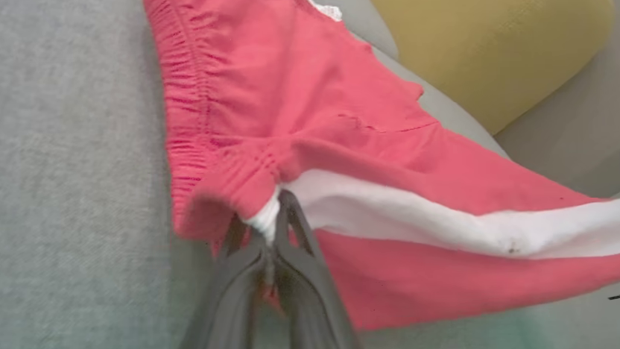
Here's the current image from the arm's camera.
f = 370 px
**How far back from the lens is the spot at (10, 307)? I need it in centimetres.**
8.8 centimetres

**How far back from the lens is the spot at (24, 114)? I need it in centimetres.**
11.4 centimetres

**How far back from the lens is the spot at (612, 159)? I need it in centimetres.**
81.7 centimetres

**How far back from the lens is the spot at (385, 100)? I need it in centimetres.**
24.1 centimetres

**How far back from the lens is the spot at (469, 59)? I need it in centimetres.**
76.5 centimetres

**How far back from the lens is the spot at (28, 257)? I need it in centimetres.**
9.6 centimetres

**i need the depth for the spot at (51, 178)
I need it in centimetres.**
11.1 centimetres

